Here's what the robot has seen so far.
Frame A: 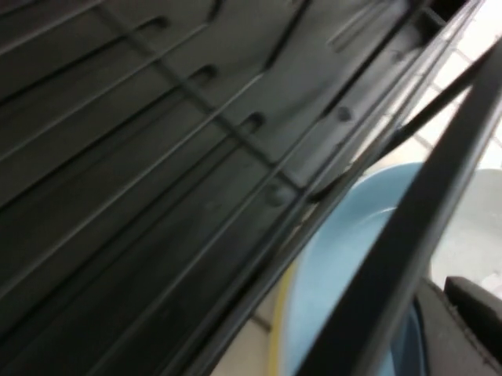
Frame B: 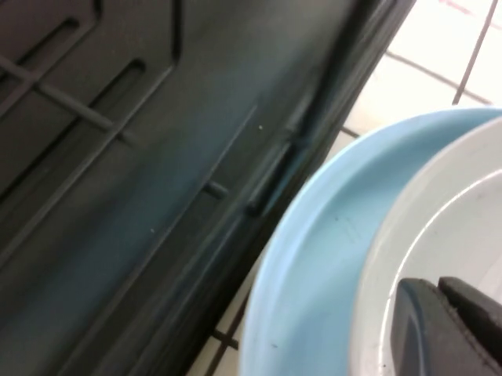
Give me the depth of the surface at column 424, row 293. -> 10 cm
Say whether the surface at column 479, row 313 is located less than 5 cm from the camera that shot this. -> no
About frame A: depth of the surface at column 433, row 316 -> 9 cm
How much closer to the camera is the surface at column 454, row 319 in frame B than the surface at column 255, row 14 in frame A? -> 16 cm
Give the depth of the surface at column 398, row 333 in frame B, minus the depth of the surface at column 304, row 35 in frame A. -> -15 cm
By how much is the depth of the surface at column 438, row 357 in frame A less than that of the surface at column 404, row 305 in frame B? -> 3 cm
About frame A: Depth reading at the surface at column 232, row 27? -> 24 cm
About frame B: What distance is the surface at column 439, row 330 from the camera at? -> 9 cm
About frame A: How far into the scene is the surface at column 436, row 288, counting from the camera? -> 11 cm
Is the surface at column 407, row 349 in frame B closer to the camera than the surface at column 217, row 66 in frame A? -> yes
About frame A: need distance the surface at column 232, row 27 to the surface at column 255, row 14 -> 2 cm
